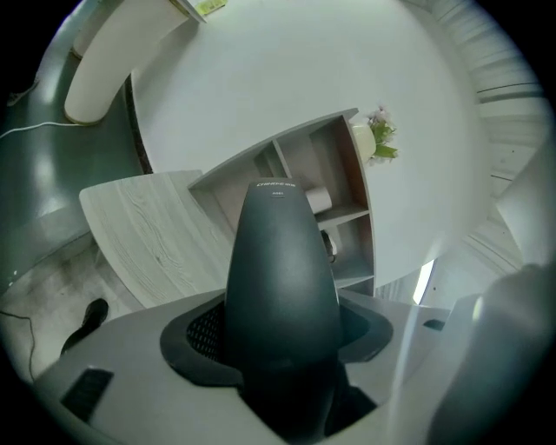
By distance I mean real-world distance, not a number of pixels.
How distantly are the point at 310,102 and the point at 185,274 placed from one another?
72.3cm

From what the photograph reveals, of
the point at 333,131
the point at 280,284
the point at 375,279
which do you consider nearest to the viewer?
the point at 280,284

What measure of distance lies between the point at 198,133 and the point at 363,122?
0.659 m

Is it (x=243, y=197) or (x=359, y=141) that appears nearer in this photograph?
(x=359, y=141)

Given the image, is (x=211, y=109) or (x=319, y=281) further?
(x=211, y=109)

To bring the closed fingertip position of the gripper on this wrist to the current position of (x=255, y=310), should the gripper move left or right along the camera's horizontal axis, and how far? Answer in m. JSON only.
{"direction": "left", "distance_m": 0.022}

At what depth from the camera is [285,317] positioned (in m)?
0.071

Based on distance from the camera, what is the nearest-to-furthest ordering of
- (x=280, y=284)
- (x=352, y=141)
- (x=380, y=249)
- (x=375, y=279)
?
(x=280, y=284)
(x=352, y=141)
(x=375, y=279)
(x=380, y=249)

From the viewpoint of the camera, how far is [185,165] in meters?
0.521

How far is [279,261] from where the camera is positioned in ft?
0.312

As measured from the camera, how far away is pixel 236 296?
0.264 feet

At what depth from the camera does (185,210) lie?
373 millimetres

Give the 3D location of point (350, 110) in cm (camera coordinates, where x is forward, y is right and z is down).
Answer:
(27.4, 20.3, -31.6)

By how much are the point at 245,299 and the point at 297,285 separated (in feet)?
0.120

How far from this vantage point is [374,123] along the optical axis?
0.293 metres

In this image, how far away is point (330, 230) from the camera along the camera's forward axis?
56.1 centimetres

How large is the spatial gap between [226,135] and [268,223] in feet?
1.797

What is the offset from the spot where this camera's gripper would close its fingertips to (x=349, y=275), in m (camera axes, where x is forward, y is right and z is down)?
(0.429, 0.321, 0.189)

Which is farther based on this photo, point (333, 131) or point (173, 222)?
point (333, 131)

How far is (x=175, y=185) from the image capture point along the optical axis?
0.355m

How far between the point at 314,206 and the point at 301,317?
38.8 cm

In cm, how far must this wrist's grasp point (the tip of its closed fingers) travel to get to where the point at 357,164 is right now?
40.3

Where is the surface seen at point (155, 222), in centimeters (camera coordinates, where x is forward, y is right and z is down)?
(26.5, -31.4, 0.0)

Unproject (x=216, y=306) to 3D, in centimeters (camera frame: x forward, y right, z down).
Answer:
(7.7, -4.3, 5.8)

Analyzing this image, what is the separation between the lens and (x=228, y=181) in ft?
1.698

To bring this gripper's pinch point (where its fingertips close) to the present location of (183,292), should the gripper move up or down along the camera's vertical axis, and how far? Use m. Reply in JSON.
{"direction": "down", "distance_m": 0.129}

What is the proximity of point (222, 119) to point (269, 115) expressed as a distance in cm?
20.4
